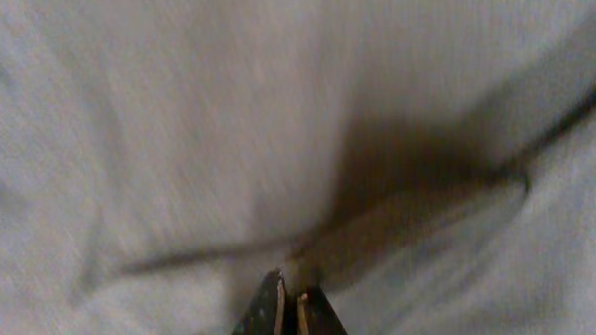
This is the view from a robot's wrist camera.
Depth-wise, which is further back, the spot at x=450, y=127 or the spot at x=2, y=122? Answer in a sentence.
The more distant is the spot at x=2, y=122.
camera to the spot at x=176, y=62 distance pls
(Unit: cm) No need to be exact. Answer in a sentence.
It's about 14 cm away.
How much farther off is the spot at x=60, y=222 than the spot at x=546, y=46? (Unit: cm) No need to be exact. Tell me briefly.
About 7 cm further away.
What depth would a depth sensor at the camera report for the spot at x=326, y=264? (Unit: cm) No need to be exact. Tell me briefly.
Roughly 13 cm.
How far away does the spot at x=110, y=120 sit from the point where this was shot? (Unit: cm) No need to be exact. Tell me briefly.
About 15 cm.
